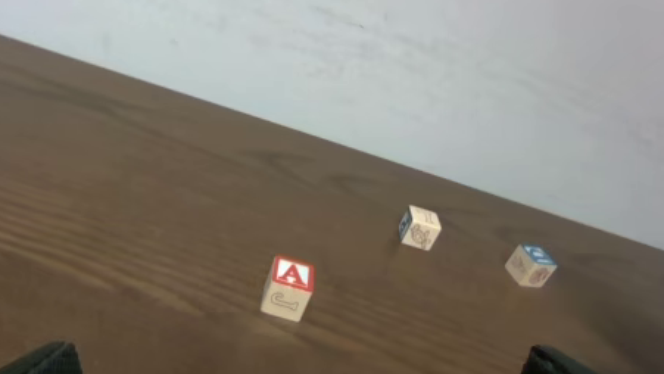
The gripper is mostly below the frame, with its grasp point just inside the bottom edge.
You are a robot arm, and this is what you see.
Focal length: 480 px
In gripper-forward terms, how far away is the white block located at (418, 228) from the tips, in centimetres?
32.9
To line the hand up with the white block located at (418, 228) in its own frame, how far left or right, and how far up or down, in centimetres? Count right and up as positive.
(11.6, -15.4)
